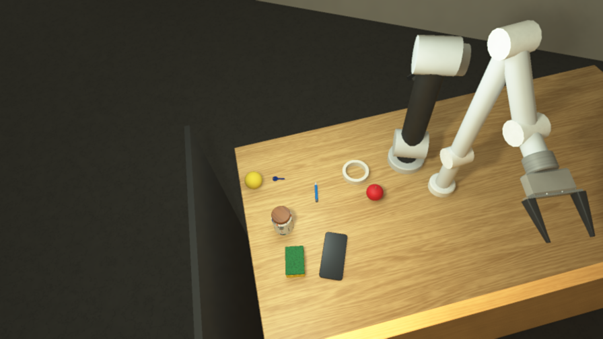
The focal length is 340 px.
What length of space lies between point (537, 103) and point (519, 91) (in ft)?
2.731

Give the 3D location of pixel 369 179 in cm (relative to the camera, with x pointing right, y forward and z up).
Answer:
(25.6, 127.5, -3.7)

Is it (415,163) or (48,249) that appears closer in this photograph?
(415,163)

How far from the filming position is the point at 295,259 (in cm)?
108.8

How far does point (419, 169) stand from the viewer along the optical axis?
50.07 inches

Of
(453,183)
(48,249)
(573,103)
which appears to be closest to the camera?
(453,183)

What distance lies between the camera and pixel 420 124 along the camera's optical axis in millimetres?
1088

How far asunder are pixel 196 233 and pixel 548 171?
936 mm

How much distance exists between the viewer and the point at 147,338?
72.95 inches

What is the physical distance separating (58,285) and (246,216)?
1.623 meters

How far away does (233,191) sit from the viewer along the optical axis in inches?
92.39

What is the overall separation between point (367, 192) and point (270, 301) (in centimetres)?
49.1

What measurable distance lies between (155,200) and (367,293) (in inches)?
70.81

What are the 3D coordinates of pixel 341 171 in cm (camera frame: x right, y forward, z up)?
(15.5, 130.4, -0.7)

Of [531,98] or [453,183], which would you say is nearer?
[531,98]

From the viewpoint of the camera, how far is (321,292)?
1055 mm

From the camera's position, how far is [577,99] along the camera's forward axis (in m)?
1.418

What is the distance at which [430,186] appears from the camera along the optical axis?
1209 millimetres

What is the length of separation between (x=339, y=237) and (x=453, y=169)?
1.425 feet

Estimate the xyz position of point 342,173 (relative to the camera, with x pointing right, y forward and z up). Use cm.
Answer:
(15.6, 127.4, -1.7)

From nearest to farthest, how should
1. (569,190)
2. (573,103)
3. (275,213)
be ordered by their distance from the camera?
(569,190) → (275,213) → (573,103)

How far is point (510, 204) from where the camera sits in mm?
1175
